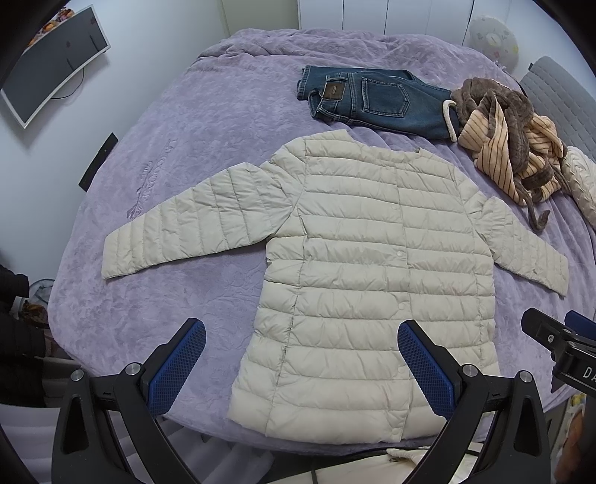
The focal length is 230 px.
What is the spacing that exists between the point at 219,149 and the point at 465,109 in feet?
2.241

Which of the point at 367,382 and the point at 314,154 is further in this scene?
the point at 314,154

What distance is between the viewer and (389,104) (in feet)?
1.578

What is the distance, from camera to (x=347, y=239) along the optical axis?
1.195ft

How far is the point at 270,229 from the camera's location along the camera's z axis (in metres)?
0.374

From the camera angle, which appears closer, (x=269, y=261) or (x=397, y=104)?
(x=269, y=261)

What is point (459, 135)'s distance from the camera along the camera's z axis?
0.463 metres

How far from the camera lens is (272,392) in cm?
26.1

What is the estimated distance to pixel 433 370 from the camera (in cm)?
7.1

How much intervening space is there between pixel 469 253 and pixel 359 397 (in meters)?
0.315

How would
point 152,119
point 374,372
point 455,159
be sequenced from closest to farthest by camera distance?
point 374,372
point 455,159
point 152,119

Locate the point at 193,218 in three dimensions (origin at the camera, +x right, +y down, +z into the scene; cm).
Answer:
(-20.0, -6.6, 39.7)

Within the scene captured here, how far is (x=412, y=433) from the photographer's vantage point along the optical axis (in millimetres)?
218

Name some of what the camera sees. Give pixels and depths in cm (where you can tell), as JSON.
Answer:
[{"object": "cream quilted puffer jacket", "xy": [365, 268], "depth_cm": 33.6}, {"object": "monitor", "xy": [52, 60]}, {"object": "purple bedspread", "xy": [209, 134], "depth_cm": 50.0}]

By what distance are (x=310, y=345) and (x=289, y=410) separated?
0.096 m

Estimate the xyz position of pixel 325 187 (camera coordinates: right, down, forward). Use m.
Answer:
(0.045, -0.119, 0.402)

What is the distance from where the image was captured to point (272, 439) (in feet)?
0.831

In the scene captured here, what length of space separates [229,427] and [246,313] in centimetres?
19.2
